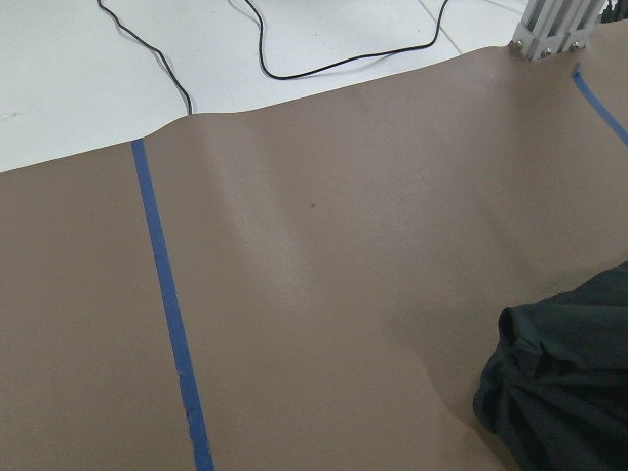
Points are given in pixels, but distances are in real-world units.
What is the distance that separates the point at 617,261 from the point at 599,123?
140 mm

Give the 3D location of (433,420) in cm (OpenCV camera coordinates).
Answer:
(7.4, 11.4, 29.3)

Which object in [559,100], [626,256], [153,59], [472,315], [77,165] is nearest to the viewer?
[472,315]

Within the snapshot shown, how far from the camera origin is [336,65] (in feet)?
2.04

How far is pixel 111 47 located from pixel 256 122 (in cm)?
34.6

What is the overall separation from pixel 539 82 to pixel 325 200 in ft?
0.79

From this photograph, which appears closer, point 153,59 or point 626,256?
point 626,256

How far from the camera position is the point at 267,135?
415 millimetres

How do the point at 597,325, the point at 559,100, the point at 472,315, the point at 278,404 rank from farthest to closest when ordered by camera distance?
the point at 559,100
the point at 472,315
the point at 278,404
the point at 597,325

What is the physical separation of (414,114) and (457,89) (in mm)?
53

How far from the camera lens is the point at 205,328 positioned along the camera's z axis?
1.063 ft

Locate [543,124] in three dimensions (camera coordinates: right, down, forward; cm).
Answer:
(20.1, -9.7, 41.9)

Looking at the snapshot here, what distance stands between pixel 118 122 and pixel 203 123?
206 mm

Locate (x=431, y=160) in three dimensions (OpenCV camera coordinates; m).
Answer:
(0.098, -0.063, 0.400)

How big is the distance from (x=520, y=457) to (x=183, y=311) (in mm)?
230

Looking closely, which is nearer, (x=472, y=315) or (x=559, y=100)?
(x=472, y=315)

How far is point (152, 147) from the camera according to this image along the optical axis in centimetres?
40.8

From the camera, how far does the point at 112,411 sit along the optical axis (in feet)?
0.97

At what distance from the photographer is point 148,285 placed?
13.42 inches

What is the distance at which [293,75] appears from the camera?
61.2 centimetres

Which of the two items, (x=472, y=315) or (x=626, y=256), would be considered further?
(x=626, y=256)

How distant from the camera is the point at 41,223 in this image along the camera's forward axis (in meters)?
0.37

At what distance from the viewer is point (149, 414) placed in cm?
29.5
